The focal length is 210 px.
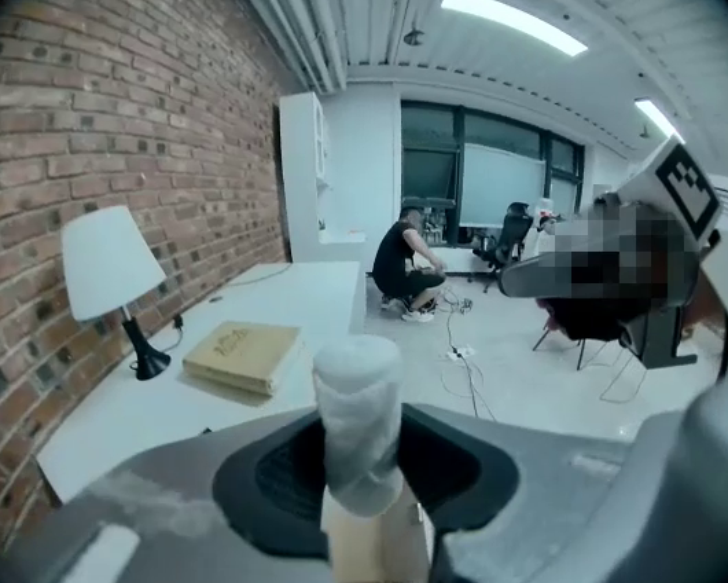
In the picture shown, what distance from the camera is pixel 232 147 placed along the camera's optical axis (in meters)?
0.819

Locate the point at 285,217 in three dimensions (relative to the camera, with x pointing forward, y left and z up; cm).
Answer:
(158.2, 64.2, 60.7)

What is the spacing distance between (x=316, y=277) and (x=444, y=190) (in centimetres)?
267.2

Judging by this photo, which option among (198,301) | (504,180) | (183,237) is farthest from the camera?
(504,180)

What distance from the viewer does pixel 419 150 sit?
2500 mm

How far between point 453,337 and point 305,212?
153.1cm

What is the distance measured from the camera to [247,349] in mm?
360

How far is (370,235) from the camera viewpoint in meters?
2.629

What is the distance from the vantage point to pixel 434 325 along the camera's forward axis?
5.871ft

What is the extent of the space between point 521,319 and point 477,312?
46.0cm

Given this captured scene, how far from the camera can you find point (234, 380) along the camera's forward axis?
1.000ft

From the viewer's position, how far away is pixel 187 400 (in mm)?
280

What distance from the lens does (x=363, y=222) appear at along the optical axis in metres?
2.559

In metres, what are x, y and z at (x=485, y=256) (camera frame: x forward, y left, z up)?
(2.414, -1.539, 0.450)

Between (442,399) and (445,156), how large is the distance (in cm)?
298.2

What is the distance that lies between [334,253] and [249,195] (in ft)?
2.467

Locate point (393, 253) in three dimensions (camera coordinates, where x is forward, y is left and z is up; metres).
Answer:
(1.687, -0.244, 0.312)

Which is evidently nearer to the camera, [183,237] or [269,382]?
[269,382]

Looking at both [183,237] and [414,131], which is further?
[414,131]

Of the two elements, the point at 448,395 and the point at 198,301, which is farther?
the point at 448,395

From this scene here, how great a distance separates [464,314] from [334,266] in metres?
1.491

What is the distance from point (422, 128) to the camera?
7.803ft

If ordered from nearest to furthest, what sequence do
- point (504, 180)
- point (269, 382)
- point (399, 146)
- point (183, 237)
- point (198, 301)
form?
point (269, 382) → point (183, 237) → point (198, 301) → point (399, 146) → point (504, 180)
